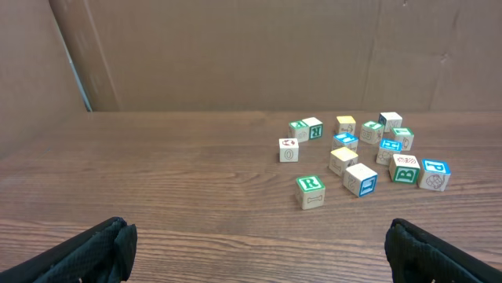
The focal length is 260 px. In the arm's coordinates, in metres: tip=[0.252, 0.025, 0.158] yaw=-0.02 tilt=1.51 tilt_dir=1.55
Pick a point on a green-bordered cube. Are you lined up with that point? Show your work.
Green-bordered cube: at (311, 191)
Where the gripper would land if lowered straight down: below the image
Error right in the image ≈ 0.069 m
Error up in the image ≈ 0.182 m
Image right, in the arm's axes = (cos(yaw), sin(yaw)) = (cos(-0.02), sin(-0.02)) = (1.000, -0.020)
Image up, in the arm's axes = (-sin(yaw), cos(yaw)) = (0.020, 1.000)
Move = error right * image right + error up * image up = 0.069 * (1.000, -0.020) + 0.182 * (0.020, 1.000) = (0.073, 0.181) m
Target = tip + move = (0.252, 0.025) + (0.073, 0.181) = (0.325, 0.206) m
Distance to move = sqrt(0.073^2 + 0.181^2) = 0.195 m
Lined up (within 0.02 m)? 0.195 >= 0.02, so no
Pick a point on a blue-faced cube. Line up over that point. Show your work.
Blue-faced cube: at (389, 145)
Where the gripper would land if lowered straight down: below the image
Error right in the image ≈ 0.211 m
Error up in the image ≈ 0.277 m
Image right, in the arm's axes = (cos(yaw), sin(yaw)) = (cos(-0.02), sin(-0.02)) = (1.000, -0.020)
Image up, in the arm's axes = (-sin(yaw), cos(yaw)) = (0.020, 1.000)
Move = error right * image right + error up * image up = 0.211 * (1.000, -0.020) + 0.277 * (0.020, 1.000) = (0.217, 0.273) m
Target = tip + move = (0.252, 0.025) + (0.217, 0.273) = (0.469, 0.298) m
Distance to move = sqrt(0.217^2 + 0.273^2) = 0.349 m
Lined up before the move (within 0.02 m)? 0.349 >= 0.02, so no
